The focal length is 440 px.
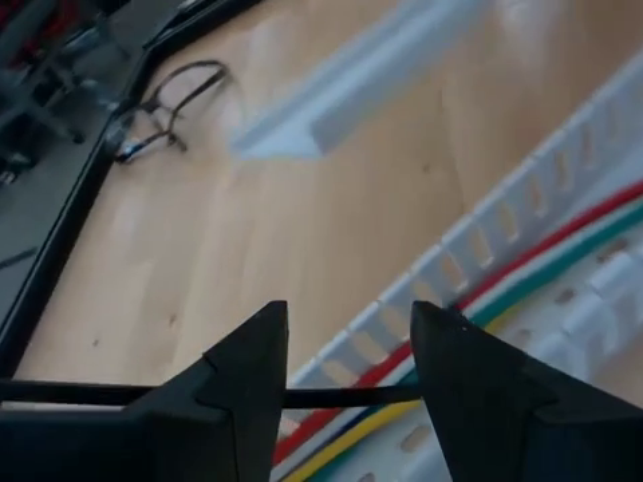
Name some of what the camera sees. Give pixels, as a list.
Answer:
- thin dark strip (44, 392)

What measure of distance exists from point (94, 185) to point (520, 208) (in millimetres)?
407

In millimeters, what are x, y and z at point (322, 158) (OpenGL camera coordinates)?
(0, 54, -284)

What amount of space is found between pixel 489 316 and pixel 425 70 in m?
0.181

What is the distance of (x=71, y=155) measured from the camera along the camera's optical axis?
9.546 feet

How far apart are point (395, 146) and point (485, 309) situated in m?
0.121

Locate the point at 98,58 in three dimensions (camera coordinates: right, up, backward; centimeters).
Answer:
(-204.4, 167.4, -393.3)

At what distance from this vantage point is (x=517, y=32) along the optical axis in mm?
261

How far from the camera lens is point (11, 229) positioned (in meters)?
2.689

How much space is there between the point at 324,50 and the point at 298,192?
0.524ft

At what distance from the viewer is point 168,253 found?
311 millimetres

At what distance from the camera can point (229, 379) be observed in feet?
0.216

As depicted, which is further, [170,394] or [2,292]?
[2,292]

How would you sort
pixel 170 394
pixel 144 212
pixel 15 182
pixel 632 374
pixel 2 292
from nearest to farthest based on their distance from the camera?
pixel 170 394, pixel 632 374, pixel 144 212, pixel 2 292, pixel 15 182

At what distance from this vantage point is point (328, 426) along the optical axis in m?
0.178

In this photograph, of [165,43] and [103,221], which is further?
[165,43]

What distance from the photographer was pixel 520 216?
0.579ft

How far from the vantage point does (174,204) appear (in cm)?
34.6
